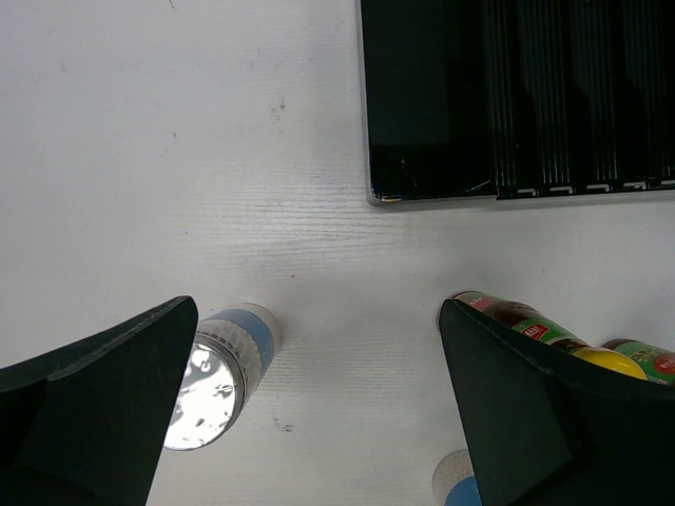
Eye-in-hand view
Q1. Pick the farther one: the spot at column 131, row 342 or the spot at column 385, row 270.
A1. Between the spot at column 385, row 270 and the spot at column 131, row 342, the one that lies farther from the camera is the spot at column 385, row 270.

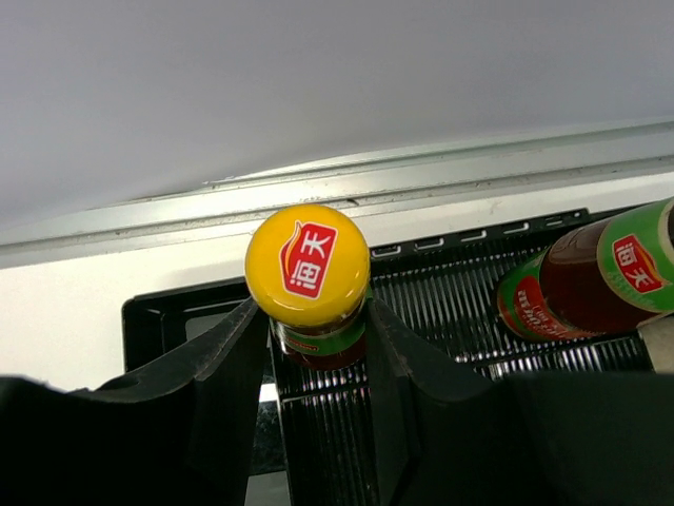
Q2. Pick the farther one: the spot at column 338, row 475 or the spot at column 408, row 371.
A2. Between the spot at column 408, row 371 and the spot at column 338, row 475, the one that lies farther from the camera is the spot at column 338, row 475.

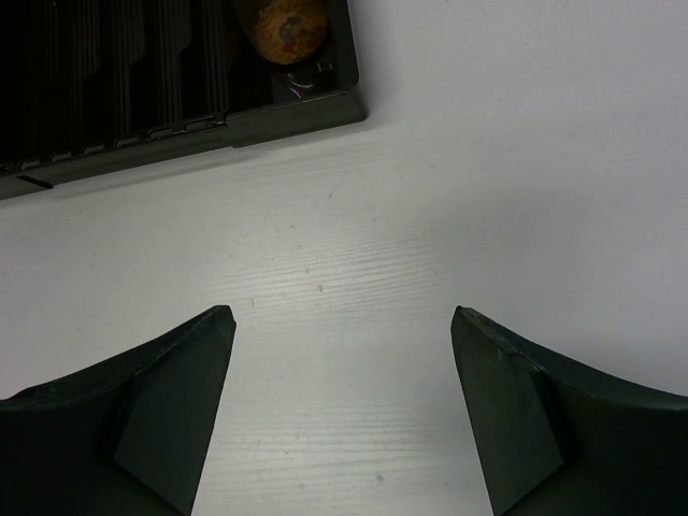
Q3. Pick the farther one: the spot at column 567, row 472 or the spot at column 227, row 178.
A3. Between the spot at column 227, row 178 and the spot at column 567, row 472, the one that lies farther from the camera is the spot at column 227, row 178.

